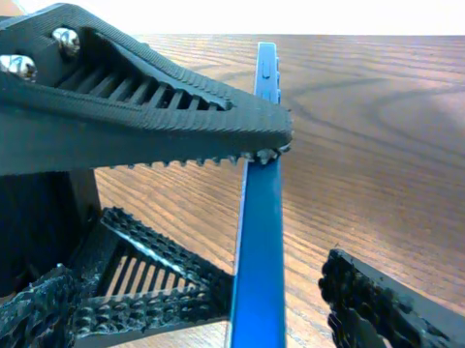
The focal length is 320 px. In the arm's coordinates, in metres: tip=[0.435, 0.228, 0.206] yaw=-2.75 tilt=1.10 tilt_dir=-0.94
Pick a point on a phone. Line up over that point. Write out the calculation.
Phone: at (262, 241)
Going straight down, the gripper lands at: (221, 308)
Offset right in the image ≈ 0.029 m
Offset up in the image ≈ 0.001 m
Image right, in the arm's axes = (cos(yaw), sin(yaw)) = (cos(-2.75), sin(-2.75)) = (-0.924, -0.382)
Image up, in the arm's axes = (-sin(yaw), cos(yaw)) = (0.382, -0.924)
Move = offset right × image right + offset up × image up = 0.029 × (-0.924, -0.382) + 0.001 × (0.382, -0.924) = (-0.026, -0.012) m
Target = tip + move = (0.435, 0.228) + (-0.026, -0.012) = (0.409, 0.216) m
Distance to move = √((-0.026)² + (-0.012)²) = 0.029 m
Lined up already (within 0.02 m)? 0.029 ≥ 0.02, so no
